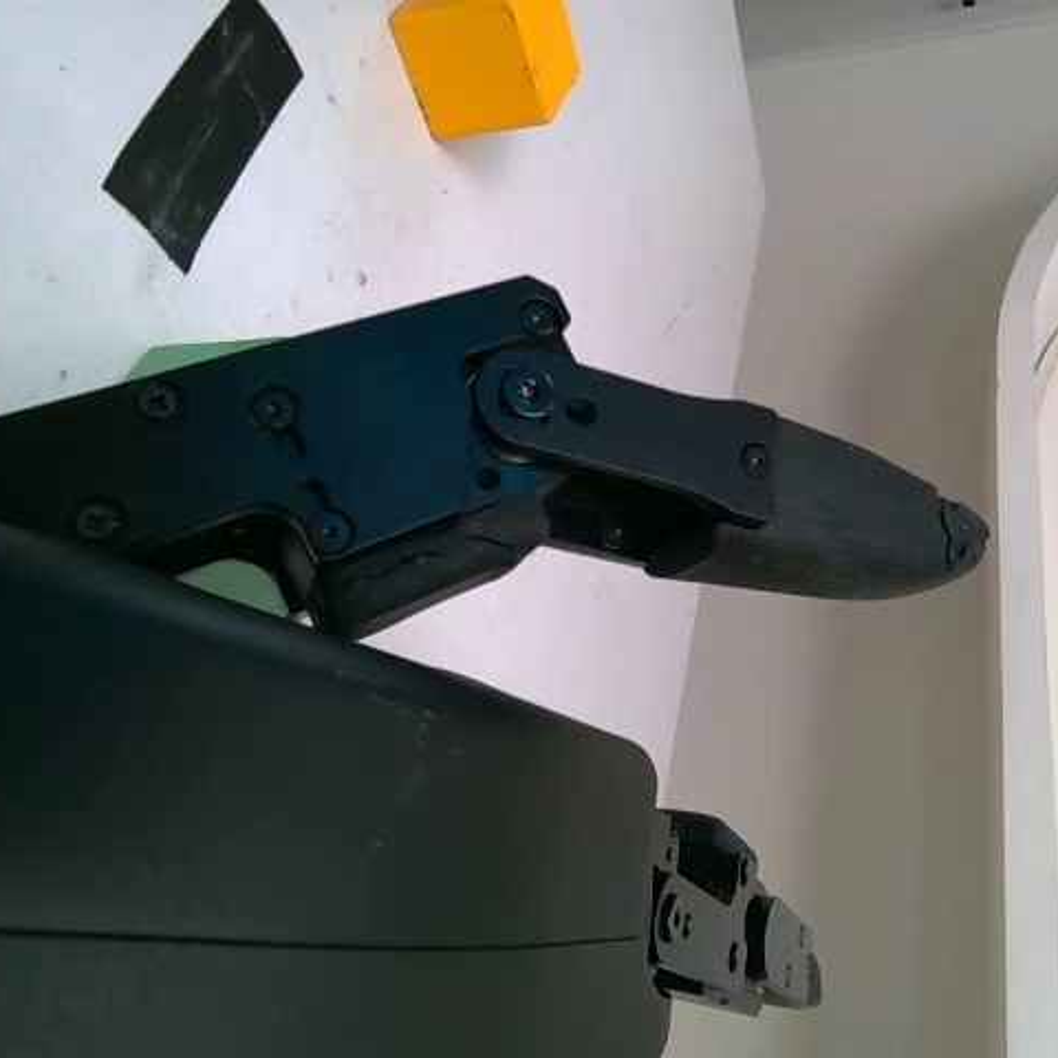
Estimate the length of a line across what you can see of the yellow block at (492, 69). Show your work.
Physical size ≈ 6.8 cm
Edges: (406, 69), (578, 69)
Size in pixels = 578 - 406 = 172 px
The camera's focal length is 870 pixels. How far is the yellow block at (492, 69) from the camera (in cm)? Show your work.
Distance from the camera = focal length × physical size / size in pixels = 870 × 6.8 / 172 = 34.4 cm
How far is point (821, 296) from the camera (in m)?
1.378
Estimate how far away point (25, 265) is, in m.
0.186
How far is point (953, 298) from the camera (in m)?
1.300
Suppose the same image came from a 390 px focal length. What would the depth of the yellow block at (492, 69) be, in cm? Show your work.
Distance from the camera = focal length × physical size / size in pixels = 390 × 6.8 / 172 = 15.4 cm
